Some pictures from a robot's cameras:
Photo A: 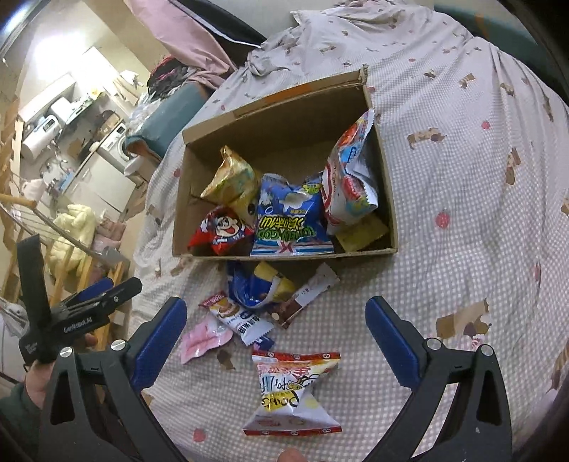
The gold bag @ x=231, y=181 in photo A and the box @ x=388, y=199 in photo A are 184 mm apart.
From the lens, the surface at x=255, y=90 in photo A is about 761 mm away.
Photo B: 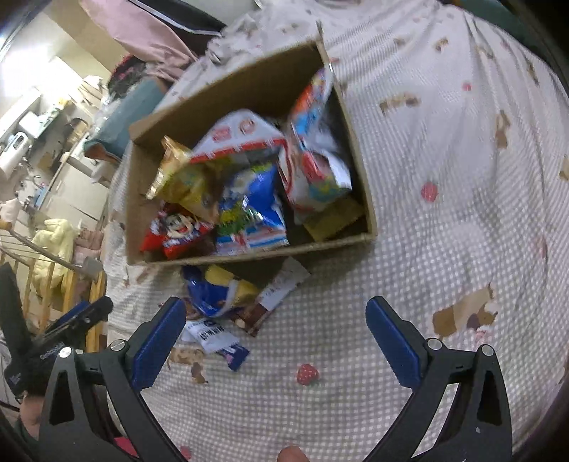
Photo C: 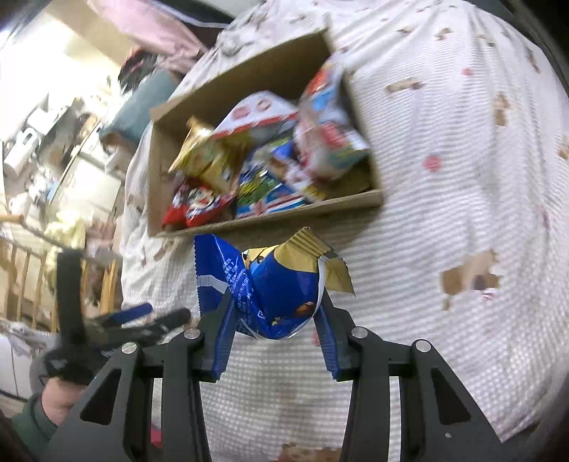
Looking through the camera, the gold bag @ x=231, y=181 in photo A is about 267 mm away.
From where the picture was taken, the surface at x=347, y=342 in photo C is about 75 mm away.
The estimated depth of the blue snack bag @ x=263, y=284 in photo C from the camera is 108 mm.
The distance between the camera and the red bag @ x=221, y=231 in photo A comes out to 287 mm.
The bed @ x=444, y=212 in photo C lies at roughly 165 mm from the camera.
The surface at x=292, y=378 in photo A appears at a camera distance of 173 mm.
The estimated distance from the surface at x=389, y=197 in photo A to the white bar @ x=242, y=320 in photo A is 212 mm.
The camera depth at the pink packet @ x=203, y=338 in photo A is 279 mm.
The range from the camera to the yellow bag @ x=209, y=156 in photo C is 249 mm.
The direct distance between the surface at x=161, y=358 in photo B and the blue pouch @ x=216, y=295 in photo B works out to 120 mm.
